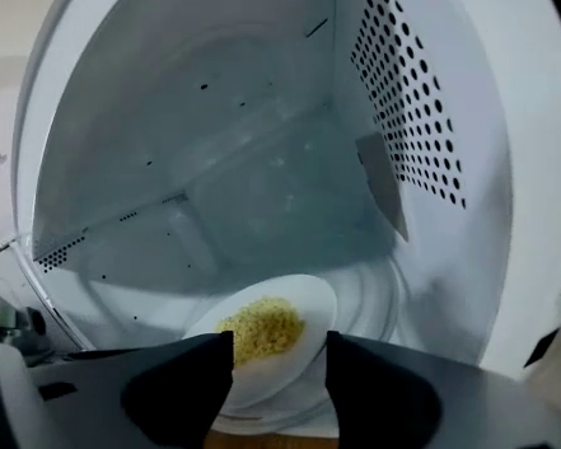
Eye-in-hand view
more distant: the spot at <196, 163> or the spot at <201, 281>	the spot at <201, 281>
the spot at <323, 207> z distance from camera	11.2 inches
deeper of the spot at <220, 176> and the spot at <152, 138>	the spot at <220, 176>
